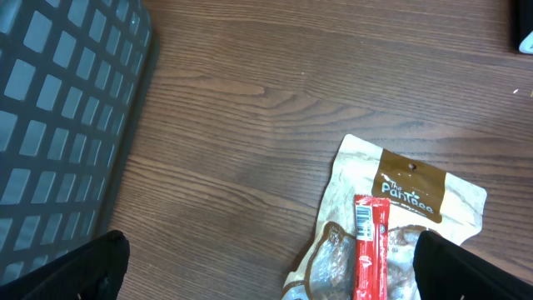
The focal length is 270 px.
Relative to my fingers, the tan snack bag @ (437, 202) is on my right.
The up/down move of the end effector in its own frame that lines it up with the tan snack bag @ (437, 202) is 9 centimetres down.
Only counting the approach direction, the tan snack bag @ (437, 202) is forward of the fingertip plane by 15 centimetres.
